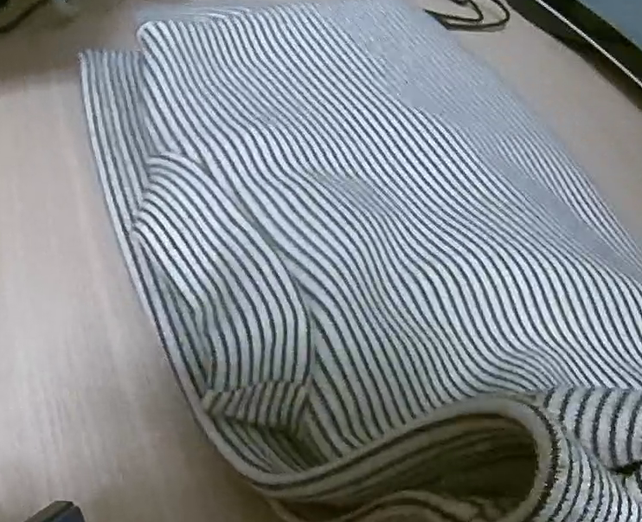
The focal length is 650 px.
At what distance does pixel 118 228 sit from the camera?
0.226 m

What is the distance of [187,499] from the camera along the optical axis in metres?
0.164

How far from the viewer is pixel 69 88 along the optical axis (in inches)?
11.64

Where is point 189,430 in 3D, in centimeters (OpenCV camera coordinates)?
(-3.8, 4.8, 17.8)

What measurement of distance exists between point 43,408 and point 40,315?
0.036m

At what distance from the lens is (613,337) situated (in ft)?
0.632

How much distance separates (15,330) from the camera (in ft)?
0.628

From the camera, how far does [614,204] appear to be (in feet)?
1.004

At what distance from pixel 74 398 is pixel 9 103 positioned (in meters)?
0.176

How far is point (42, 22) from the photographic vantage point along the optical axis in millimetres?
343

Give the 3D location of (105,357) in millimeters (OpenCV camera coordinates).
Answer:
(-66, 29, 190)

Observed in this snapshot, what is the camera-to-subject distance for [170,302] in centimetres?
19.1

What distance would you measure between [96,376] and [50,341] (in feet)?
0.069

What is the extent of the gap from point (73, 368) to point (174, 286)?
0.132 feet

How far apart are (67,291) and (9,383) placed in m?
0.040

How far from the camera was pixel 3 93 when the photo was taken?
0.941 ft

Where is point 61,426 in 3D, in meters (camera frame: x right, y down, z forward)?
(-0.075, 0.046, 0.171)
